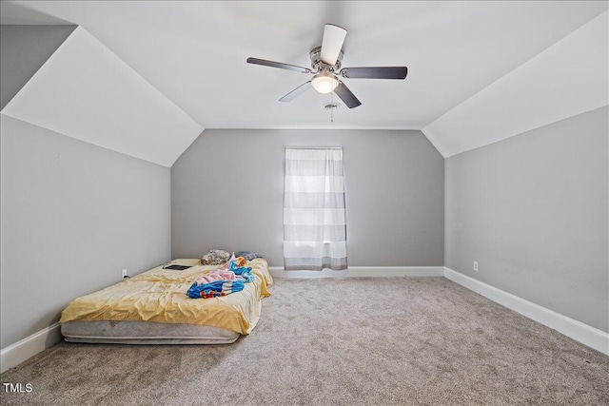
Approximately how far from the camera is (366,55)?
225 centimetres

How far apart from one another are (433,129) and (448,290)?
7.79ft

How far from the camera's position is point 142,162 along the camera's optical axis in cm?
360

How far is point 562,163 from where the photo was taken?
8.10 ft

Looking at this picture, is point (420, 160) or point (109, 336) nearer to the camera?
point (109, 336)

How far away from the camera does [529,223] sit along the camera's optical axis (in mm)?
2816

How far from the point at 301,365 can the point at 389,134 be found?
3.69m

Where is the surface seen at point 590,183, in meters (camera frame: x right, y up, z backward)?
(2.41, 0.17, -2.24)

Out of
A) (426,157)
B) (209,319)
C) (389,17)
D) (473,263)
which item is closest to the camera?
(389,17)

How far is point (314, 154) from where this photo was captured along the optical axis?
4.32 meters

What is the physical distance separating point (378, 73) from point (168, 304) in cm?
254

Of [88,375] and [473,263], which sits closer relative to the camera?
[88,375]

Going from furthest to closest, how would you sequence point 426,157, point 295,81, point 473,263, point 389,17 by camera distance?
point 426,157, point 473,263, point 295,81, point 389,17

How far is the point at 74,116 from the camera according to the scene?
236cm

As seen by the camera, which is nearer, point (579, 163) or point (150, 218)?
point (579, 163)

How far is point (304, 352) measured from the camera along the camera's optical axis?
214 centimetres

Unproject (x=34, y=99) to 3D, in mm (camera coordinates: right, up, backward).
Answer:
(-2029, 780, -1994)

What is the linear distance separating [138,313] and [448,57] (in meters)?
3.41

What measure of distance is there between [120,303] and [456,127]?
435 centimetres

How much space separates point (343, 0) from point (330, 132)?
2.77m

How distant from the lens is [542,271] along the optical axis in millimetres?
2660

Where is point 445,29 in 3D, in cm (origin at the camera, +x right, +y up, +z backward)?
(101, 124, -189)

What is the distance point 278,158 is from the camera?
14.3ft
